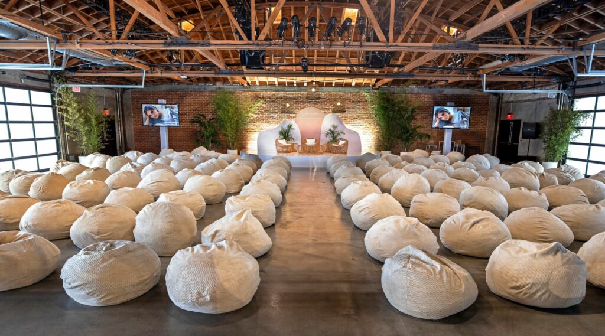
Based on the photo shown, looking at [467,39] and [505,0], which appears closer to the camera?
[467,39]

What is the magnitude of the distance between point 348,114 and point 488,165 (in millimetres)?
6366

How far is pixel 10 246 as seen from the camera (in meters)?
3.07

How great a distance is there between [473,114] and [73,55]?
565 inches

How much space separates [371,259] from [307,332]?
1.55 meters

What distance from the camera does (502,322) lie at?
2.62m

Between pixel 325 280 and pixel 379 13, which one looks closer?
pixel 325 280

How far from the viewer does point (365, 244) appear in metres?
3.95

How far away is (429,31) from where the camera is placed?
8.16 m

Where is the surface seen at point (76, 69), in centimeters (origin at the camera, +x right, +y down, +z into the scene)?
(-689, -299, 960)

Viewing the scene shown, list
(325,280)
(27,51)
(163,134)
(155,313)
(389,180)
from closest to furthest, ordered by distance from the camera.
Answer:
(155,313) < (325,280) < (389,180) < (27,51) < (163,134)

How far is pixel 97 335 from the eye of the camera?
7.87 ft

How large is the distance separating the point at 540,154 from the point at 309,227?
11.2m

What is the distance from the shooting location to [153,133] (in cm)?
1366

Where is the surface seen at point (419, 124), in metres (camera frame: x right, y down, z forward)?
(5.18, -1.93, 13.91)

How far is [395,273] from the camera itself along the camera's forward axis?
9.07 feet

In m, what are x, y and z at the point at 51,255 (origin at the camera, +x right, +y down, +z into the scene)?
(-2.61, 0.92, 3.27)

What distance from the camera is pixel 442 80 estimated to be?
10461 millimetres

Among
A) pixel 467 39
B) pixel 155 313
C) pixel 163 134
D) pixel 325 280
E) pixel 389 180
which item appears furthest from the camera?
pixel 163 134

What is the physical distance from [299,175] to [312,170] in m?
1.15

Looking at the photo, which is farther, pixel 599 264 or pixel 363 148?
pixel 363 148

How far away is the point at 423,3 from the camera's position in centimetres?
550

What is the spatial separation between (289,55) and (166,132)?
6127mm
